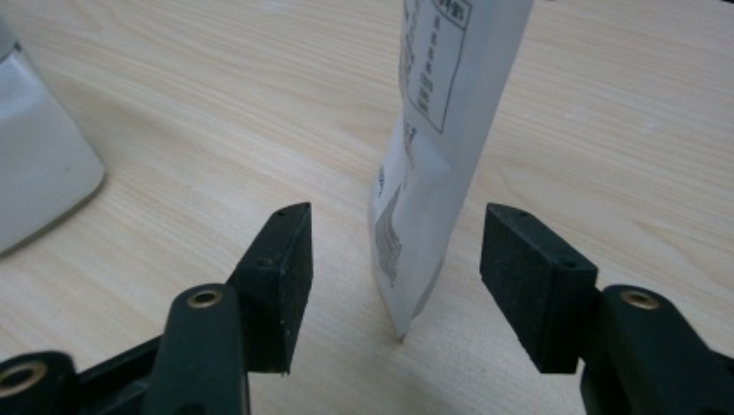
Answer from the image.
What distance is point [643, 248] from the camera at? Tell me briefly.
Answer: Somewhere near 171 millimeters.
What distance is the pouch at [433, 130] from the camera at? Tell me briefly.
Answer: Somewhere near 79 millimeters.
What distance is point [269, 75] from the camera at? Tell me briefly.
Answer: Somewhere near 241 millimeters.
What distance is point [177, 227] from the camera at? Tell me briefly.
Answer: Somewhere near 165 millimeters.
